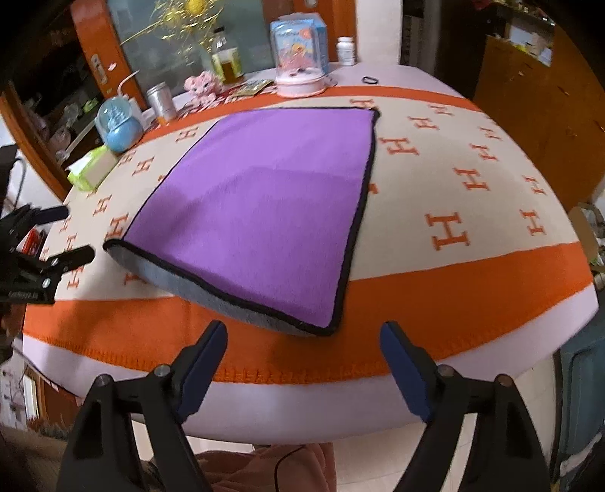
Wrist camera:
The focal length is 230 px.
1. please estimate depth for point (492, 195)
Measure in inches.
9.0
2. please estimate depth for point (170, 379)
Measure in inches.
2.6
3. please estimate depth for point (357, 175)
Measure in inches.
9.8
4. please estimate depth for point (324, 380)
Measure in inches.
6.2
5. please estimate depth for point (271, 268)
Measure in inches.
8.0
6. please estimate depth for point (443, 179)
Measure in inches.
9.7
